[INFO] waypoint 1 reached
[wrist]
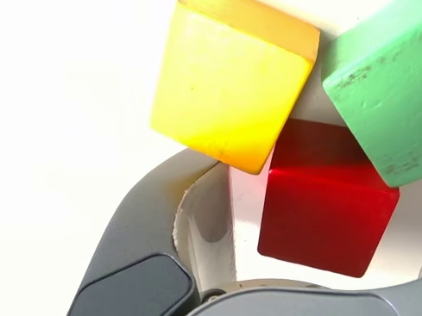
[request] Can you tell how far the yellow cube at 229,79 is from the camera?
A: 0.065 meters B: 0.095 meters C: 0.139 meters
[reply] B
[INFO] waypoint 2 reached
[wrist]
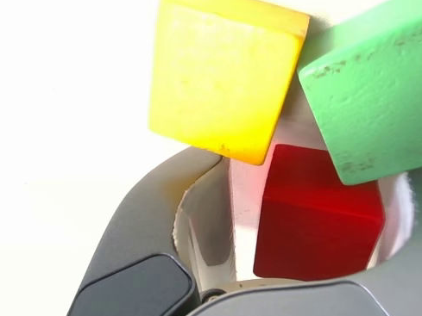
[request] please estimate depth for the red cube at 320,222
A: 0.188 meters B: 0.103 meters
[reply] B
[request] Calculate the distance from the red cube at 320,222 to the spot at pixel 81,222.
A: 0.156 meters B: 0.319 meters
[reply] A
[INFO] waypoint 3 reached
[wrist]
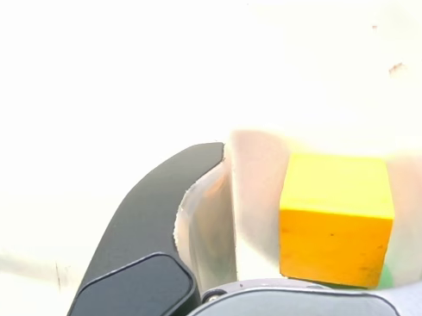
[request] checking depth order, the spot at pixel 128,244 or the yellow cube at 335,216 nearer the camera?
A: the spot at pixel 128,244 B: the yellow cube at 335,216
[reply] A
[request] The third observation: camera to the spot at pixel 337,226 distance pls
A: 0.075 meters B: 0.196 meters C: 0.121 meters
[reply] C
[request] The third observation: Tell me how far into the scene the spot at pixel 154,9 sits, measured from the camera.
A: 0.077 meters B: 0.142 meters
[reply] B
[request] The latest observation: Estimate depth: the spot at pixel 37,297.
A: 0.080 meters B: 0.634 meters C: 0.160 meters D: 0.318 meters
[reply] D
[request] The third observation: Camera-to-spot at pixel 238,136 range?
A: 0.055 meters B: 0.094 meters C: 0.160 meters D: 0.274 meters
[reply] C
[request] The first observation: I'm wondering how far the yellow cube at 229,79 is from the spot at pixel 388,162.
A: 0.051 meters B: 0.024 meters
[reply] A
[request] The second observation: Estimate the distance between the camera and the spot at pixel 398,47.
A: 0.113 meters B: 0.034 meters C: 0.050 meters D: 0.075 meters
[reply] D
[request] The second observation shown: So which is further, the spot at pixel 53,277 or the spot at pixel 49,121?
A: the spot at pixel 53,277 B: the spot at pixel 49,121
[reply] A
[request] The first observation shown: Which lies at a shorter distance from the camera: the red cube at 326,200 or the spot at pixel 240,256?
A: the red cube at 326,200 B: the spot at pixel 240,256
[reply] A
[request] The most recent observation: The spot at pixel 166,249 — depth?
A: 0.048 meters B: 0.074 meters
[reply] B
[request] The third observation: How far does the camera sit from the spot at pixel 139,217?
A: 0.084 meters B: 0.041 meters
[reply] A
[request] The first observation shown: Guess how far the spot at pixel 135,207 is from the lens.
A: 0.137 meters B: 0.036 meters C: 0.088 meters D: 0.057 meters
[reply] C
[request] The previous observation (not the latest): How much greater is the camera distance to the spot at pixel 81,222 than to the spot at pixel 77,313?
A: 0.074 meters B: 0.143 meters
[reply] B
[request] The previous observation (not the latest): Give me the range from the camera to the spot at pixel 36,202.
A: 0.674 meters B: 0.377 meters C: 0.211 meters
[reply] C
